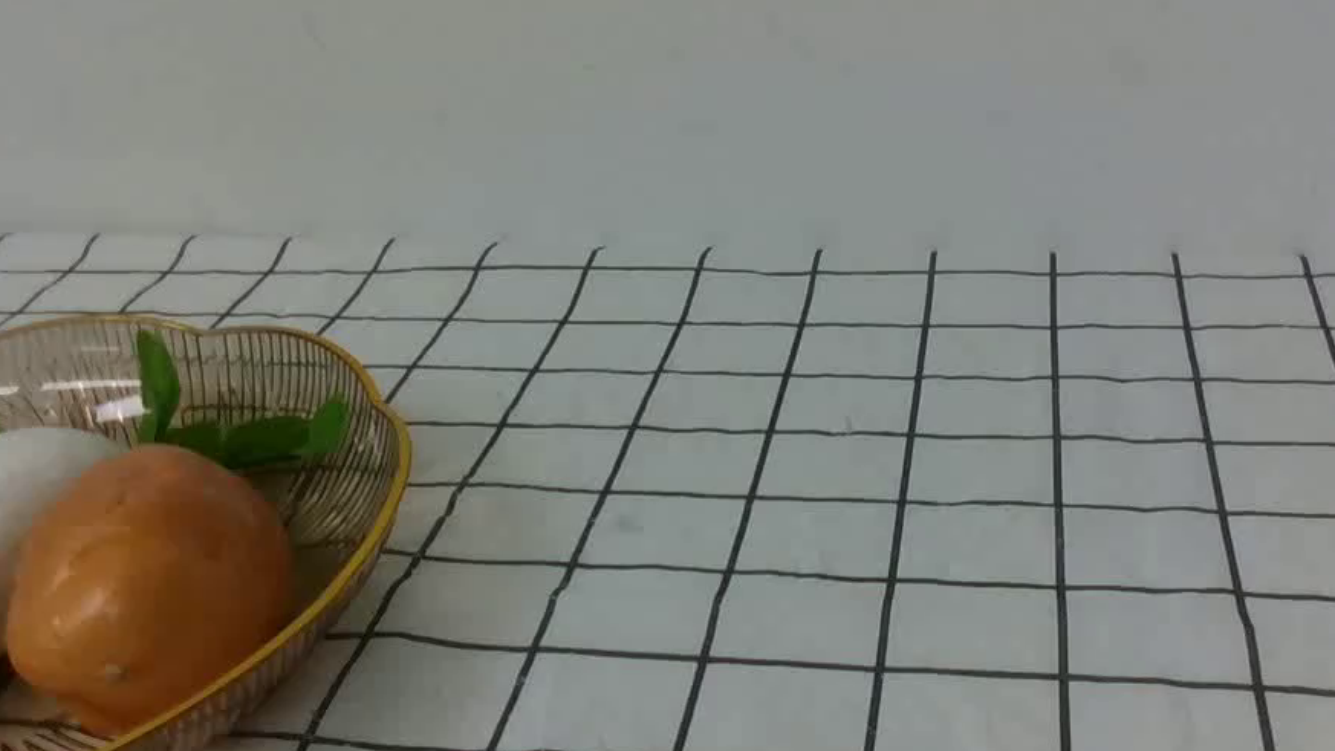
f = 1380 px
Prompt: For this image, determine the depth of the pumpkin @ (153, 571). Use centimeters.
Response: approx. 33.5 centimeters

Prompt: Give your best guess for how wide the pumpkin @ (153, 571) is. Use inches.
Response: approx. 2.8 inches

